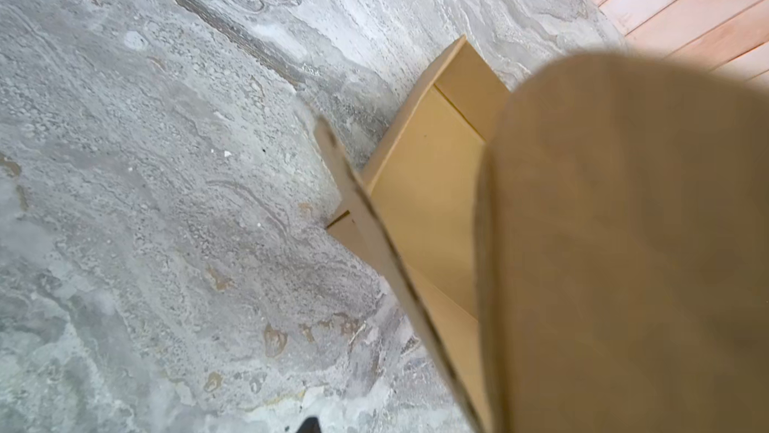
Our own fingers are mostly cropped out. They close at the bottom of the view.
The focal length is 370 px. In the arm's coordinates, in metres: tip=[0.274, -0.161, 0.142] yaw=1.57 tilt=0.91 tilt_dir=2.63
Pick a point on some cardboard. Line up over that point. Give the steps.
Cardboard: pixel (421, 171)
Spot straight below the gripper: (277, 382)
Offset right in the picture ~ 0.092 m
Offset up in the picture ~ 0.133 m
Picture right, in the arm's axes = (cos(yaw), sin(yaw)) = (cos(1.57), sin(1.57)) = (0.001, 1.000)
Picture up, in the arm's axes = (-sin(yaw), cos(yaw)) = (-1.000, 0.001)
Move = offset right * picture right + offset up * picture up = 0.092 * (0.001, 1.000) + 0.133 * (-1.000, 0.001) = (-0.133, 0.092) m
New position = tip + move = (0.274, -0.161) + (-0.133, 0.092) = (0.141, -0.069) m
Distance to move = sqrt((-0.133)**2 + 0.092**2) = 0.162 m
Lined up before moving (within 0.02 m)? 0.162 >= 0.02, so no
